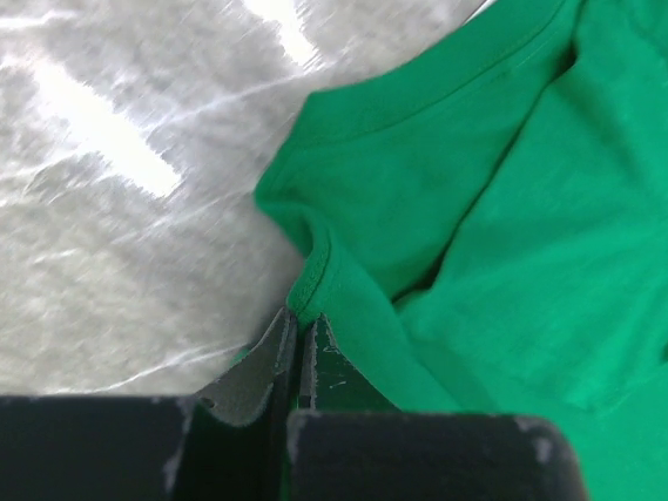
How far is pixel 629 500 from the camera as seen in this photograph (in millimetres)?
317

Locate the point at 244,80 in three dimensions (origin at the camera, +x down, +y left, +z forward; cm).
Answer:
(-6.5, 3.4, 17.7)

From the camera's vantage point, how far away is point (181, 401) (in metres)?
0.034

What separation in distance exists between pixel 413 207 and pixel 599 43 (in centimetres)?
9.9

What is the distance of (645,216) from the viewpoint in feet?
0.741

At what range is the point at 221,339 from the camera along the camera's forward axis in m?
0.219

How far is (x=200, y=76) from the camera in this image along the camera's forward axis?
17.4 centimetres

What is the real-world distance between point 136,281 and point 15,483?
18.3 centimetres

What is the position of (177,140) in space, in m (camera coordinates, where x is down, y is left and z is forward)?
(-0.043, 0.062, 0.181)

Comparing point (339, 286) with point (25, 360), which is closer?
point (339, 286)

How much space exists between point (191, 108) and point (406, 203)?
0.097 metres

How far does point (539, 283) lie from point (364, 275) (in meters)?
0.099

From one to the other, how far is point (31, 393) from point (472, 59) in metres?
0.248

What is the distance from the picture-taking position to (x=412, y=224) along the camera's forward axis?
0.209 metres

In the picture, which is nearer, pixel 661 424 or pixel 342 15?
pixel 342 15

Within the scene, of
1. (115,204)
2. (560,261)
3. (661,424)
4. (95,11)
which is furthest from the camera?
(661,424)

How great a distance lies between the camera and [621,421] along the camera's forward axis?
28.8cm

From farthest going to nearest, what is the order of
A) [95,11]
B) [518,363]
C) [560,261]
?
[518,363] > [560,261] > [95,11]

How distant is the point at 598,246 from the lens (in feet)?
0.747

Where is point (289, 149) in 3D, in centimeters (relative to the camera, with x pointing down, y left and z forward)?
(-4.0, 1.8, 18.6)

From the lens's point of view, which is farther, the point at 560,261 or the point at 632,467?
the point at 632,467

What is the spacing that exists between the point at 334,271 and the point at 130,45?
111 millimetres

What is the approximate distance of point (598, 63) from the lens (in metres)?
0.192
